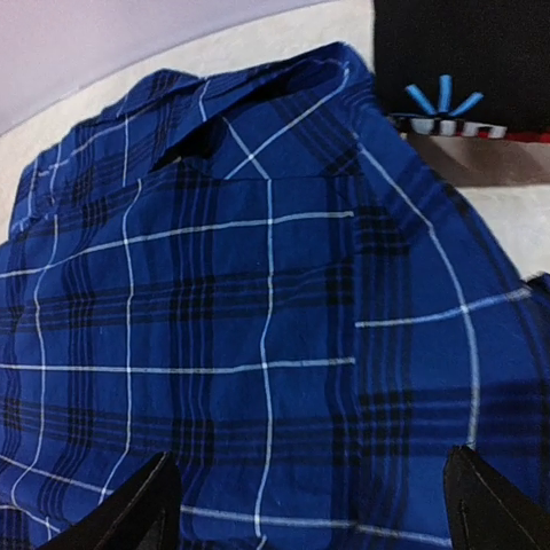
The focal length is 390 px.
Q1. Distance the end effector must still advance to draw even with the navy garment at pixel (235, 283)? Tell me briefly.
A1. 7.2 in along the approach axis.

Q2. What's the left-right separation from the fingertips to the navy garment at pixel (235, 283)? Tell me briefly.
A2. That's 2.0 in to the left.

